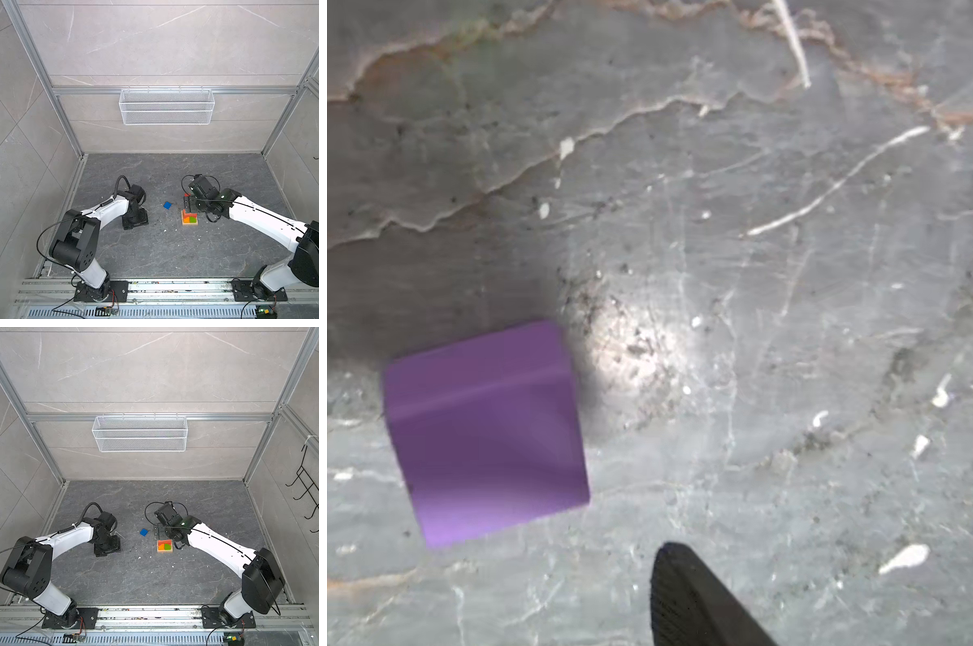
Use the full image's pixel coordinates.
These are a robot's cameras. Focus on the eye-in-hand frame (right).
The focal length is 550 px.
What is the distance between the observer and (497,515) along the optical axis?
93 mm

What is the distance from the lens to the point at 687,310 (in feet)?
0.352

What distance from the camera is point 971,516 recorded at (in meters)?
0.174

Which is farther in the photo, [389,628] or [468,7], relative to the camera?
[389,628]

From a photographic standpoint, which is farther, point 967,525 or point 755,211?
point 967,525

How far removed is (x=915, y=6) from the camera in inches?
3.78

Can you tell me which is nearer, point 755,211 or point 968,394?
point 755,211

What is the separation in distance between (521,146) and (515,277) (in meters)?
0.021

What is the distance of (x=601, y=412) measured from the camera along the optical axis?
4.39 inches

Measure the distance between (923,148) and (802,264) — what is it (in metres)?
0.026

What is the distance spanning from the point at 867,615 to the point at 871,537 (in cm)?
3.1

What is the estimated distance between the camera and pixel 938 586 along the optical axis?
7.37 inches

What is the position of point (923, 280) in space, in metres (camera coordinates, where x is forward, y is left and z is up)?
(0.126, -0.049, 0.009)

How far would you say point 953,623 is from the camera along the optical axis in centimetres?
20.1

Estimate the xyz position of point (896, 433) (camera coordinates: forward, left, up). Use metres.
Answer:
(0.147, -0.051, -0.022)

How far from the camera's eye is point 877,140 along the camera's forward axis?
0.345ft

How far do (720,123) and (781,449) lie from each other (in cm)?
7.2
